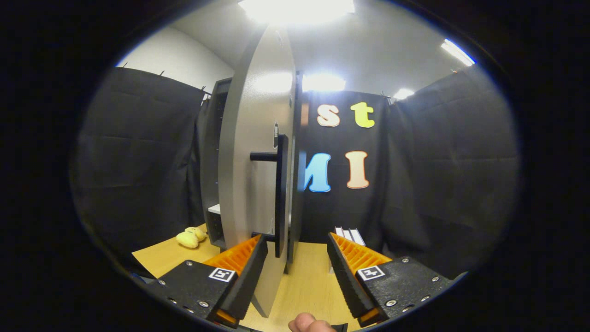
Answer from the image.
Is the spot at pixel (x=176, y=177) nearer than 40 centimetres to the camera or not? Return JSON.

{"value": false}

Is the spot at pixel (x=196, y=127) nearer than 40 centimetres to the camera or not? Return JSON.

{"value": false}

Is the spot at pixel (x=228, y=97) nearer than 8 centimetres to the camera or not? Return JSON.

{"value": false}

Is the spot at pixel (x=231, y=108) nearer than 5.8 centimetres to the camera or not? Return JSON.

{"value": false}

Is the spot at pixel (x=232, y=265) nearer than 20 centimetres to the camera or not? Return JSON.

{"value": true}

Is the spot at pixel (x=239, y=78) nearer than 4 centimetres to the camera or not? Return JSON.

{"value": false}

